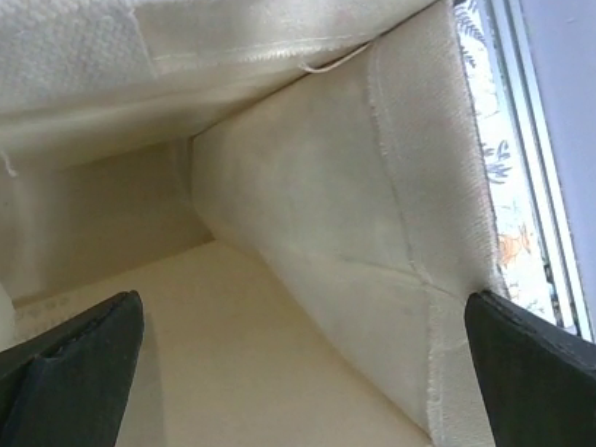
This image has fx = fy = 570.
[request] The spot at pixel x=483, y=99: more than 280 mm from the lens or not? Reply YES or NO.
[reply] YES
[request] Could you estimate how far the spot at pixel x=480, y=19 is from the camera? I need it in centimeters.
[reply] Around 45.2 cm
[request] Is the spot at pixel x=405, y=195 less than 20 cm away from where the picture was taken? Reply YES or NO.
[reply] YES
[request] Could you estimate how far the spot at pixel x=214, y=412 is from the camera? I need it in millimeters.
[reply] Around 204 mm
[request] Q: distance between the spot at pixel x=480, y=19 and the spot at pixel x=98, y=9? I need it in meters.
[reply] Around 0.412 m
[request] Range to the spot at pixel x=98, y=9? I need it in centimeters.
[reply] Around 10.3 cm
